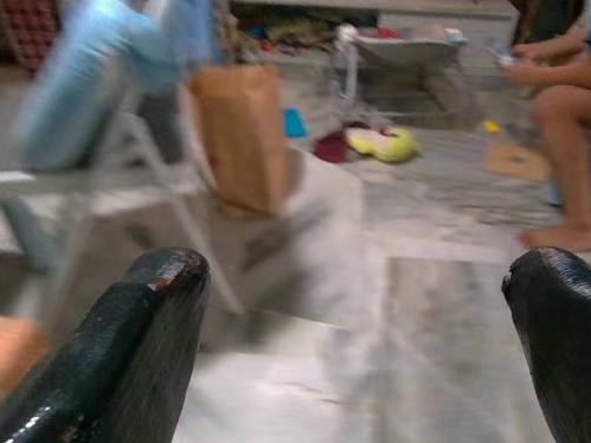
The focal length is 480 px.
Q: Report the depth value at pixel (358, 307).
[A] 110cm [B] 60cm [C] 33cm [D] 202cm
A: [A]
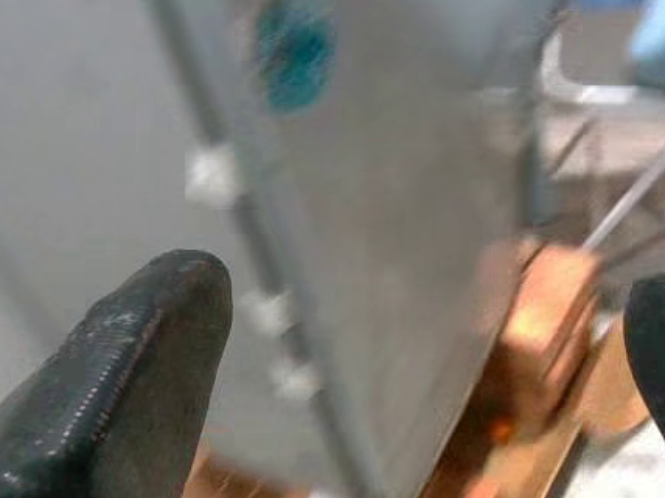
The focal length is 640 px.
Q: Report the depth value at pixel (518, 338).
[A] 53cm [B] 84cm [C] 134cm
A: [B]
